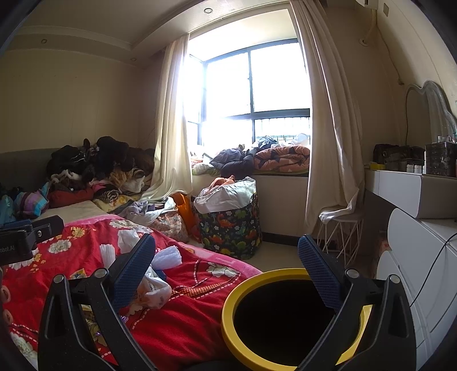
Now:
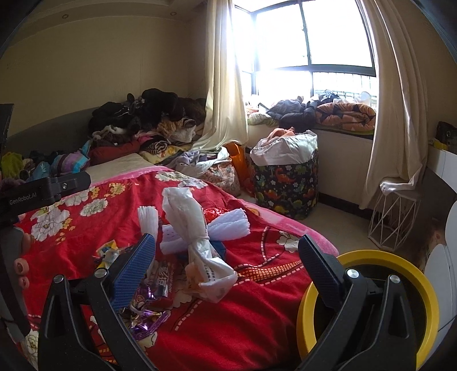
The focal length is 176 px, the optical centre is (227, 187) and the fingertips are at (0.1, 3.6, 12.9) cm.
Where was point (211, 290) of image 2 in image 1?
[154, 298]
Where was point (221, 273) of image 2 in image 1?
[160, 287]
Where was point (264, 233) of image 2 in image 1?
[196, 265]
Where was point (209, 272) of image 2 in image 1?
[151, 286]
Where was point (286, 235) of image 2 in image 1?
[213, 265]
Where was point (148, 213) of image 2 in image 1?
[108, 249]
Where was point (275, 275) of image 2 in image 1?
[204, 292]
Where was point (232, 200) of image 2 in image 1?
[171, 242]
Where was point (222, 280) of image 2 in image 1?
[160, 291]
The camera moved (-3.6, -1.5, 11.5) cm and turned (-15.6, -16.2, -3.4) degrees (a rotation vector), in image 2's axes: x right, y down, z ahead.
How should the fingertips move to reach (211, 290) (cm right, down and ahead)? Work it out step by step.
Same point in image 1: (154, 298)
Lens distortion: too large to triangulate
Estimated depth ≈ 18.2 cm
Right of the camera ≈ -1.8 cm
Down from the camera ≈ 12.2 cm
Offset = (right, down, depth) - fingertips = (-1.8, 12.2, 18.2) - (0.1, 3.6, 12.9) = (-1.9, 8.6, 5.3) cm
Would closing now pinch that exact spot? no
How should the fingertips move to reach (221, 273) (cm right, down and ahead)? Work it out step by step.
Same point in image 1: (160, 287)
Lens distortion: too large to triangulate
Estimated depth ≈ 19.5 cm
Right of the camera ≈ -0.7 cm
Down from the camera ≈ 10.4 cm
Offset = (right, down, depth) - fingertips = (-0.7, 10.4, 19.5) - (0.1, 3.6, 12.9) = (-0.8, 6.8, 6.6) cm
Would closing now pinch that exact spot? no
